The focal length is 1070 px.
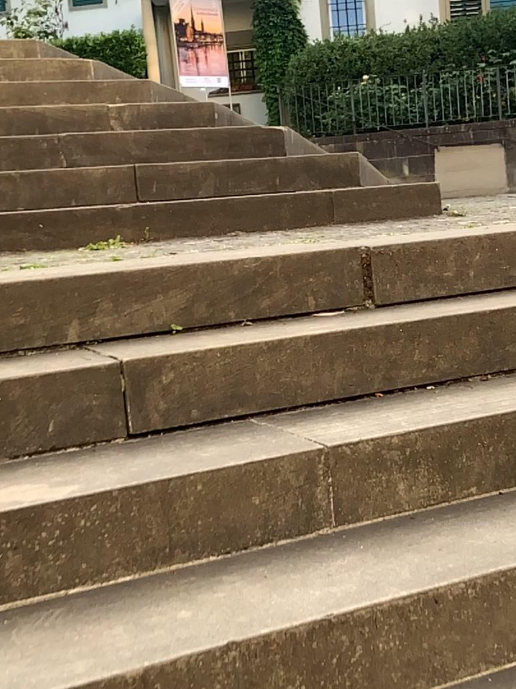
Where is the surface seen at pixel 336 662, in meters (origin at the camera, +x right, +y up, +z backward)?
(0.11, -0.43, -1.47)

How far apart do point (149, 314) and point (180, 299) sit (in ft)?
0.26

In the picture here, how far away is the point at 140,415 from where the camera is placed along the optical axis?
2.02 m

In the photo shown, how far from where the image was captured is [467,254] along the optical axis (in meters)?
2.65

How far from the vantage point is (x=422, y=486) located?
6.22ft

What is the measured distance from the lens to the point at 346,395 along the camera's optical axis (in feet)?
7.16

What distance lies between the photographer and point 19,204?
3.84 meters

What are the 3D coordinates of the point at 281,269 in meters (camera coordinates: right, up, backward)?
(0.05, 0.17, -2.47)

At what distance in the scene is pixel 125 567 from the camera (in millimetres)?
1678

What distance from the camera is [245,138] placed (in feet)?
15.5

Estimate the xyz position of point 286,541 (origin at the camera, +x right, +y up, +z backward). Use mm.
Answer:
(47, -323, -1765)

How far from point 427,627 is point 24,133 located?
3458 mm

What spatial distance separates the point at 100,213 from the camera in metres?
3.88

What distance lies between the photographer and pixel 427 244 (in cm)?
267
